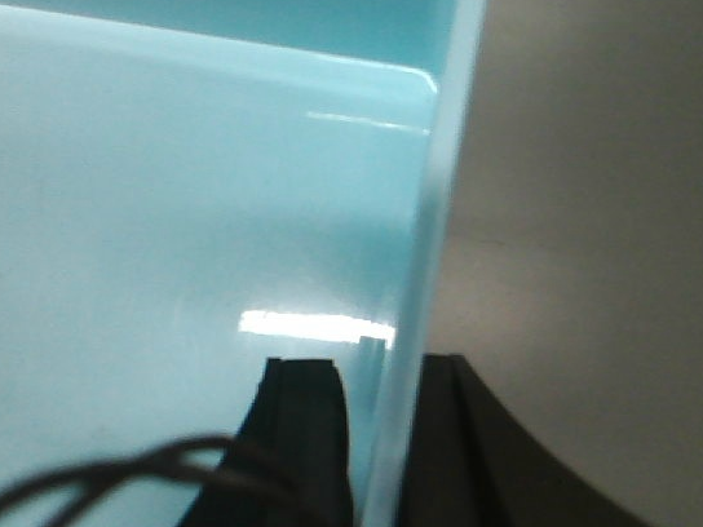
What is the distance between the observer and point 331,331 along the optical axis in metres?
0.185

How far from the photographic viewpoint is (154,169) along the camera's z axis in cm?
19.3

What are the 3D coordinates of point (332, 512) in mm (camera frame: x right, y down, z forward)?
(-2, 31, 81)

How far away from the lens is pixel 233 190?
0.623 feet

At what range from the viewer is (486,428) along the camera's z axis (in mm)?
90

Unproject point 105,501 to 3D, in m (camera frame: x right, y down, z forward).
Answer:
(-0.073, 0.070, 0.195)

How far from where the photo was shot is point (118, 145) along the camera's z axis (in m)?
0.194

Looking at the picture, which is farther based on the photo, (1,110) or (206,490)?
(1,110)

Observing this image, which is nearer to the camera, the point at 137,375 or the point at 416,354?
the point at 416,354

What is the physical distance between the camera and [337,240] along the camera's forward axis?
0.188m

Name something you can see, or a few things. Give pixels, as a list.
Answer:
- dark cable [104,483]

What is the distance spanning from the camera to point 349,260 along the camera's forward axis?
0.188 meters

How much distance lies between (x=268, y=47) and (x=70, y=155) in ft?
0.224

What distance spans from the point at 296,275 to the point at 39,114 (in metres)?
0.093

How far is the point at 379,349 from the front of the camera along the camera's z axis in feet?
0.608

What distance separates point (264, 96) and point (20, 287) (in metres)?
0.091

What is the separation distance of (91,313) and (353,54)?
0.108 m
